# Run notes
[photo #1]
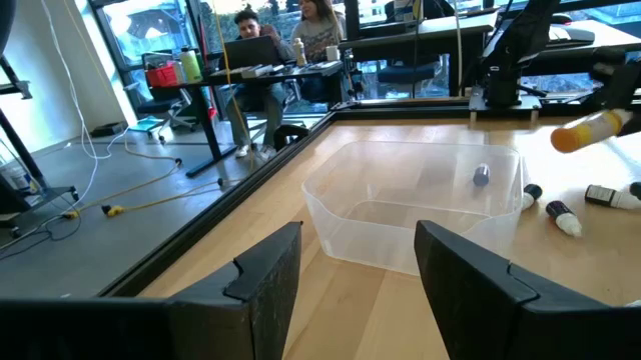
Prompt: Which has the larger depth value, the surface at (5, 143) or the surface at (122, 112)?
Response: the surface at (122, 112)

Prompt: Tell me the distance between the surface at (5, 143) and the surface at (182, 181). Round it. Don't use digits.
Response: five feet

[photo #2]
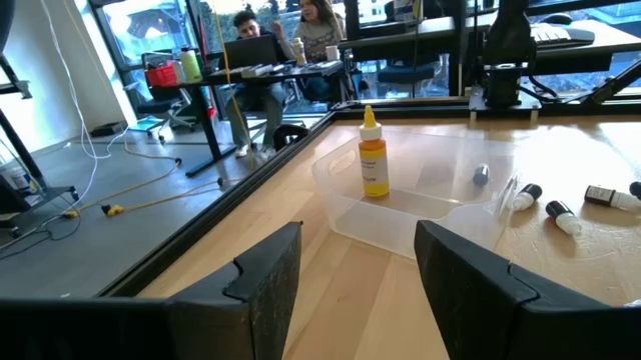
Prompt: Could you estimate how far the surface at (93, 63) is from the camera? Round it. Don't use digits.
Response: thirteen feet

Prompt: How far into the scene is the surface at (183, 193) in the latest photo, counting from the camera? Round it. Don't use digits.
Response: eight feet

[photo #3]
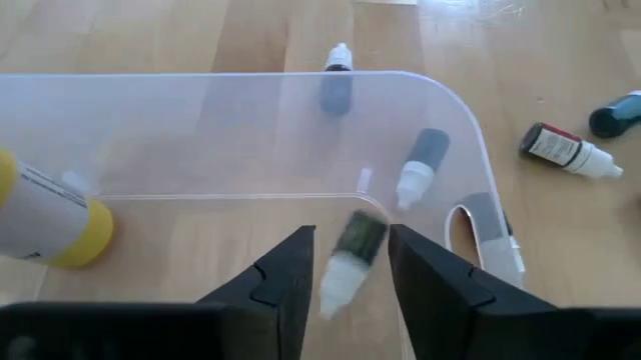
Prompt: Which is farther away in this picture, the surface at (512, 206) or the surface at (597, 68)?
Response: the surface at (597, 68)

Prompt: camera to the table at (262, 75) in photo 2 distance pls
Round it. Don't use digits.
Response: seven feet

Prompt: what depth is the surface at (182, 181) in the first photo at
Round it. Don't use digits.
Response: nine feet

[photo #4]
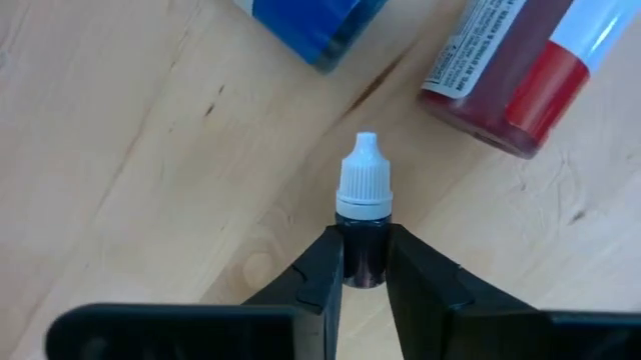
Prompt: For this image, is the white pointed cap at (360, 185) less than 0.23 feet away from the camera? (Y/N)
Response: N

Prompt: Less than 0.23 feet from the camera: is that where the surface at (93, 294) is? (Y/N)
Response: N

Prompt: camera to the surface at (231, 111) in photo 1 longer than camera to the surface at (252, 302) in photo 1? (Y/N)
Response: Y

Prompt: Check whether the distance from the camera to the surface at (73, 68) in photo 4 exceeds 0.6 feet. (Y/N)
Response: N

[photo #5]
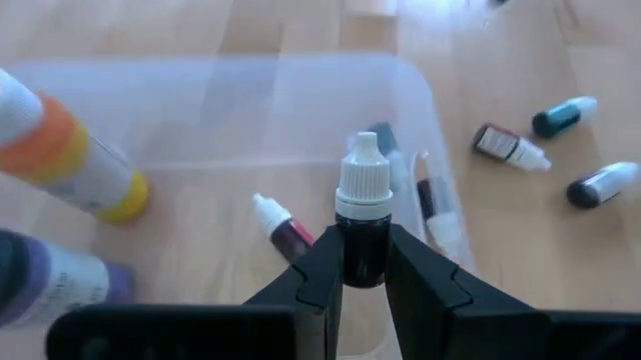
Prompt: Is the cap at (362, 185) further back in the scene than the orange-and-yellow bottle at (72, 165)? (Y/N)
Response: N

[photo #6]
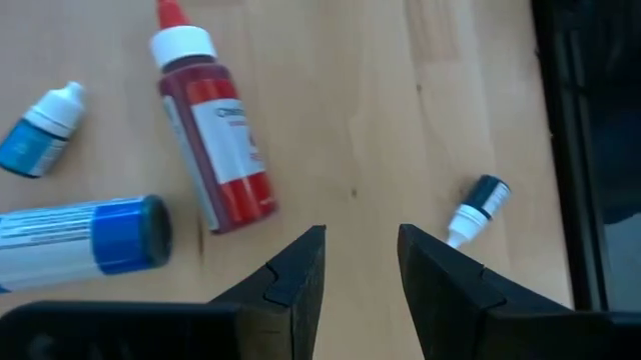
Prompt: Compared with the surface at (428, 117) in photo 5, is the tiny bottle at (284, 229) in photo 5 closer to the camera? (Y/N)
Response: Y

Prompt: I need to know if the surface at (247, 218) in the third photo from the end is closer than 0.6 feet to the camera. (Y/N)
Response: Y

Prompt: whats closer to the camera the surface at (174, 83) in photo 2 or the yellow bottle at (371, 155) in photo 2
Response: the yellow bottle at (371, 155) in photo 2

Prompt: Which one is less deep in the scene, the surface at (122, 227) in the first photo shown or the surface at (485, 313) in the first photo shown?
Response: the surface at (485, 313) in the first photo shown

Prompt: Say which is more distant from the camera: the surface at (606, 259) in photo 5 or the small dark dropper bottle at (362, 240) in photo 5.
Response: the surface at (606, 259) in photo 5

